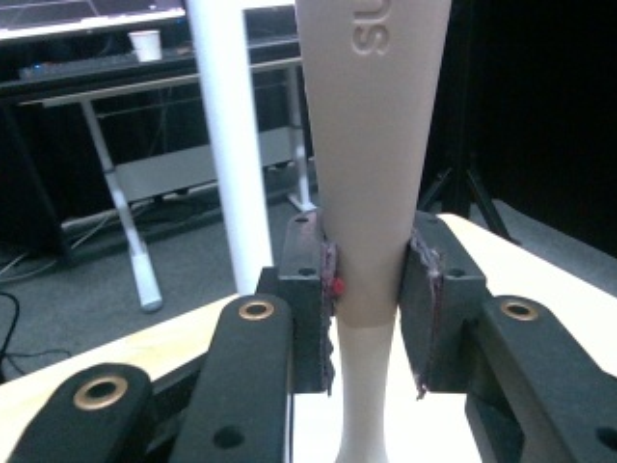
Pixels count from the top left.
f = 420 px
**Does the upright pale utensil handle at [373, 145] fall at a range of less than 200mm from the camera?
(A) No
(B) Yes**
(B) Yes

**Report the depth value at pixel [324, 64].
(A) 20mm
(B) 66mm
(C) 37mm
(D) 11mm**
(B) 66mm

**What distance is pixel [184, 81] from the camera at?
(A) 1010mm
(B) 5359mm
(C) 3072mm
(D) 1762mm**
(A) 1010mm

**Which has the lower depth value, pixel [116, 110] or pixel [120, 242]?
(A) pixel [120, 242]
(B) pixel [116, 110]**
(B) pixel [116, 110]

